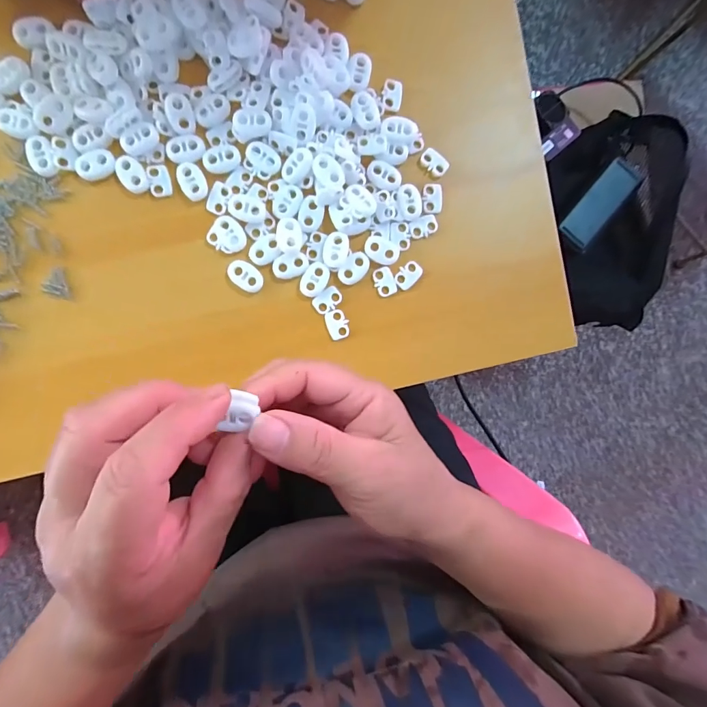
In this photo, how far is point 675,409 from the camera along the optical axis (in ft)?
2.91

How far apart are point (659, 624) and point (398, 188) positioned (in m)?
0.32

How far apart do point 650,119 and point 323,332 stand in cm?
59.3

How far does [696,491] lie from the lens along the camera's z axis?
2.950ft

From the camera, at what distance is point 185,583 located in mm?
164

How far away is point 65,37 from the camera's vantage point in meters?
0.23

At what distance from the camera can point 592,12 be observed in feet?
2.73

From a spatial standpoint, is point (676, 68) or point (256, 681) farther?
point (676, 68)

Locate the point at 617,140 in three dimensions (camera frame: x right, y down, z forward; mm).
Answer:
(369, -298, 561)

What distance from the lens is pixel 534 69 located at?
0.82 metres

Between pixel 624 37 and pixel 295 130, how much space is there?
1008 mm

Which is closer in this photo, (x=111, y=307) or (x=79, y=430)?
(x=79, y=430)

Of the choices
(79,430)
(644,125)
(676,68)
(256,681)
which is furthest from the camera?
(676,68)

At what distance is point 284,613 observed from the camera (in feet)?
0.84

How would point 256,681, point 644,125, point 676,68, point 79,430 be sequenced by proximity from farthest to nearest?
point 676,68 → point 644,125 → point 256,681 → point 79,430

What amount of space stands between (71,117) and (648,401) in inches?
41.85

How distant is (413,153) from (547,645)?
0.32 m

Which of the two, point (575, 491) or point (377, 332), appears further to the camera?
point (575, 491)

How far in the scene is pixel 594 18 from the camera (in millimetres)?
830

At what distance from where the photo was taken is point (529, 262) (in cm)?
26.8

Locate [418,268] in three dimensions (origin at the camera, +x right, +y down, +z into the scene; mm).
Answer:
(42, -55, 258)

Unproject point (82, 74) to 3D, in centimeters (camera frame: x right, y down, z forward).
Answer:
(-15.4, -15.8, 22.7)

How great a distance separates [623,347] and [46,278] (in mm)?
977
